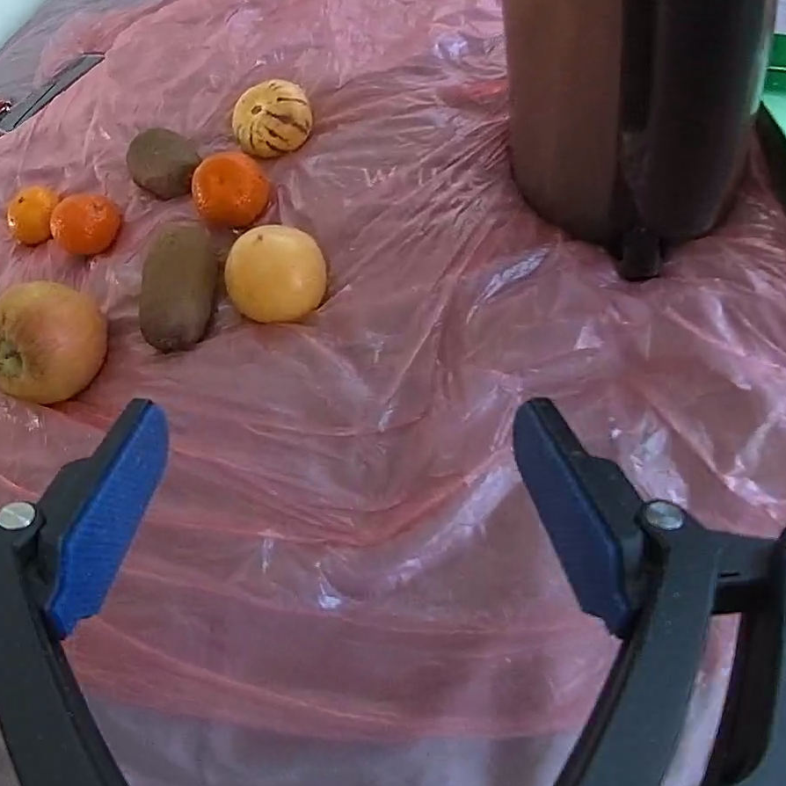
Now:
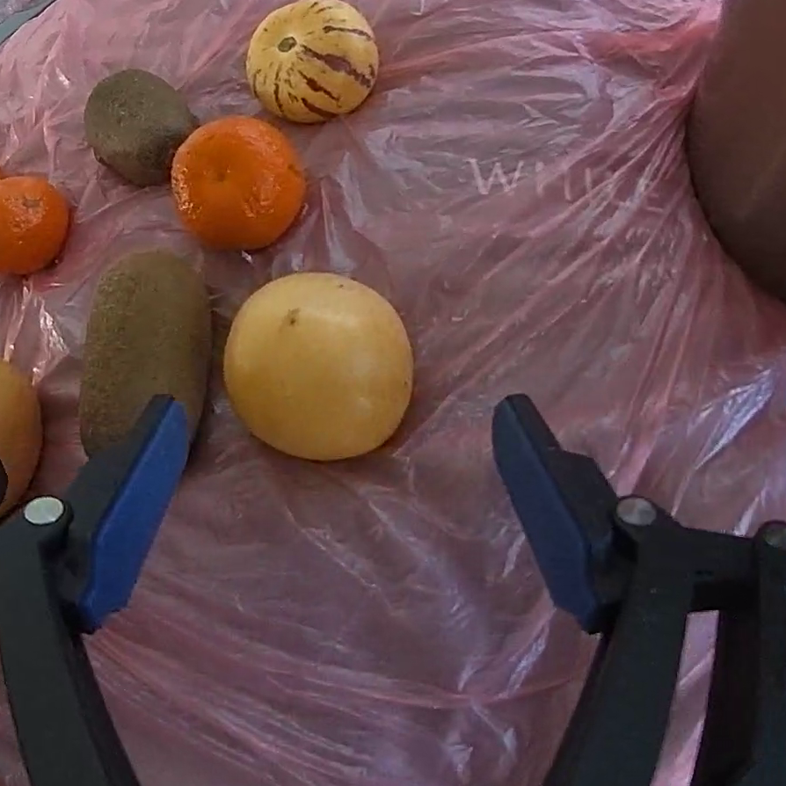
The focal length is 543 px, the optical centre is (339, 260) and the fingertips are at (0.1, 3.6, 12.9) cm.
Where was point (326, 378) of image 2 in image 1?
[280, 271]
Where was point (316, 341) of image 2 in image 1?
[274, 251]
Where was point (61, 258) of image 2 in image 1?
[114, 244]
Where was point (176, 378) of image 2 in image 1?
[198, 287]
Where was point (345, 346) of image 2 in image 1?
[290, 256]
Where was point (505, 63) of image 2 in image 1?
[387, 112]
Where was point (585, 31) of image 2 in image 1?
[440, 87]
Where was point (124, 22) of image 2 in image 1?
[144, 96]
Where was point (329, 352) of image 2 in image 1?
[281, 258]
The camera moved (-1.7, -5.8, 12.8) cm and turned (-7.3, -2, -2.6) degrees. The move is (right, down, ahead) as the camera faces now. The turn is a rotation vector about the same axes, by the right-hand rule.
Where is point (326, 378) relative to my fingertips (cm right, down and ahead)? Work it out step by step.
Match in image 1: (280, 271)
Lens distortion: small
With the camera's turn undone = (280, 271) rotated by (7.3, 2, 2.6) degrees = (300, 199)
Shift in y = 199 - 378 = -179 px
Pixels from centre = 199 - 260 = -61 px
Depth = (focal length * move down - pixels from centre * move ahead) / shift = (543 * (-5.8) - (-61) * 12.8) / (-179) = (-3149.4 - (-780.8)) / (-179) = -2368.6 / (-179) = 13.2 cm
Right of the camera = (x - centre x) * depth / focal length = (326 - 339) * 13.2 / 543 = -0.3 cm
Down from the camera = (y - centre y) * depth / focal length = (378 - 260) * 13.2 / 543 = 2.9 cm
Offset = (right, down, depth) - fingertips = (-0.3, 2.9, 13.2) - (0.1, 3.6, 12.9) = (-0.4, -0.7, 0.3) cm
Between the fingers? yes
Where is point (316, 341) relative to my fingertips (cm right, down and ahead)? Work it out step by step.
Match in image 1: (274, 251)
Lens distortion: small
With the camera's turn undone = (274, 251) rotated by (7.3, 2, 2.6) degrees = (295, 179)
Shift in y = 179 - 341 = -162 px
Pixels from centre = 179 - 260 = -81 px
Depth = (focal length * move down - pixels from centre * move ahead) / shift = (543 * (-5.8) - (-81) * 12.8) / (-162) = (-3149.4 - (-1036.8)) / (-162) = -2112.6 / (-162) = 13.0 cm
Right of the camera = (x - centre x) * depth / focal length = (316 - 339) * 13.0 / 543 = -0.6 cm
Down from the camera = (y - centre y) * depth / focal length = (341 - 260) * 13.0 / 543 = 1.9 cm
Offset = (right, down, depth) - fingertips = (-0.6, 1.9, 13.0) - (0.1, 3.6, 12.9) = (-0.7, -1.7, 0.1) cm
Between the fingers? maybe
